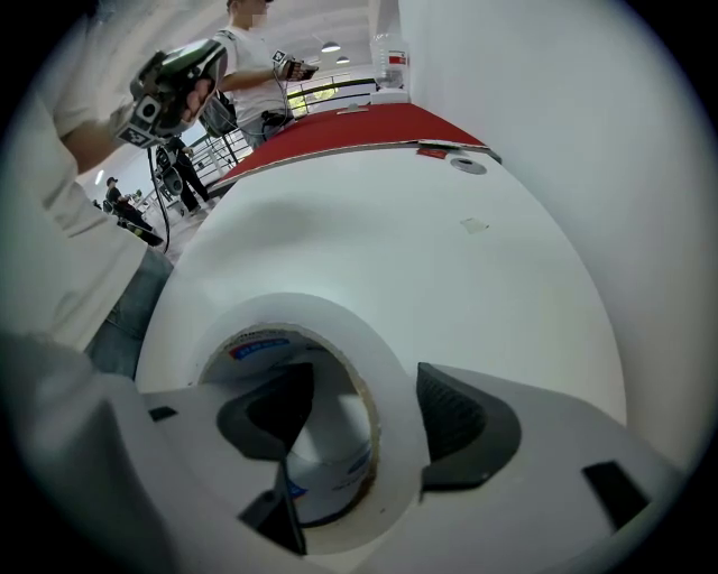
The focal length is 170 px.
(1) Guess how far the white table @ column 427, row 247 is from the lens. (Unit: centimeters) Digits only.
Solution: 15.6
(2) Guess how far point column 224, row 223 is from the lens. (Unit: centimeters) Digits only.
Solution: 24.1
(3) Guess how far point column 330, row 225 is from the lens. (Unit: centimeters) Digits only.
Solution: 19.0
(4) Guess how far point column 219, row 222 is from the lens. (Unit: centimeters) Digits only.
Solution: 24.9
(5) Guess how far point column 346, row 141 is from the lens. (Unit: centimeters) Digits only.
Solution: 37.1
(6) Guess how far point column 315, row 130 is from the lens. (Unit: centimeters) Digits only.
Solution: 52.5
